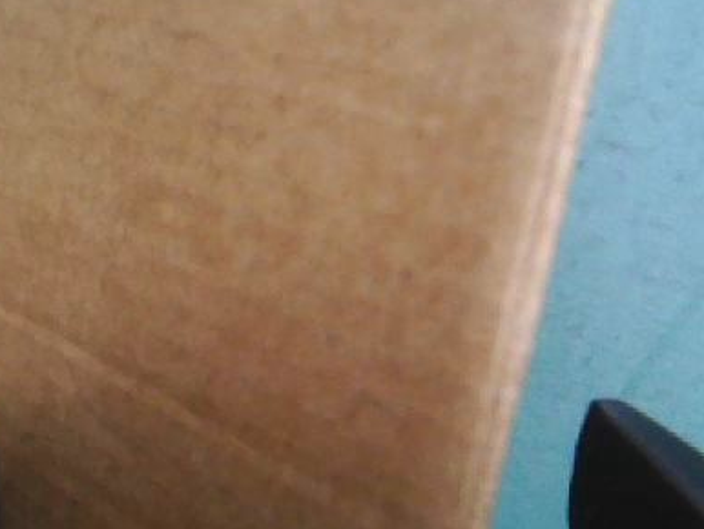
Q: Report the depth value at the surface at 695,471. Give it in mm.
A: 102 mm.
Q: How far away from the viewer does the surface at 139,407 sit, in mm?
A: 110 mm.
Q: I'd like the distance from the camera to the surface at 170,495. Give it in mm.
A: 106 mm.
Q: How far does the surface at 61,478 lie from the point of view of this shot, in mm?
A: 123 mm.
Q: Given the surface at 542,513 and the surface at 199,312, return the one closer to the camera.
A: The surface at 199,312.
